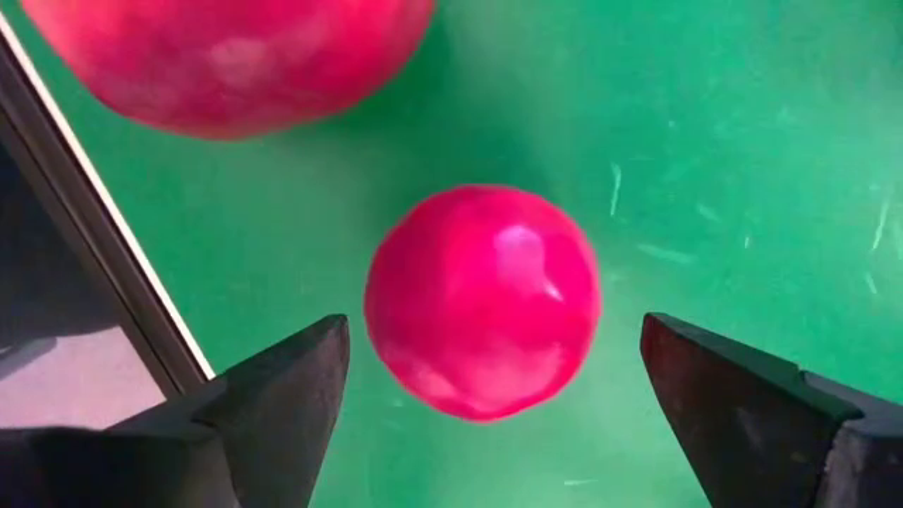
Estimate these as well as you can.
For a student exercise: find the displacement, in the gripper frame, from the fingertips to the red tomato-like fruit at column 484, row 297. Left 0.5 cm, then up 0.4 cm, then forward 1.1 cm.
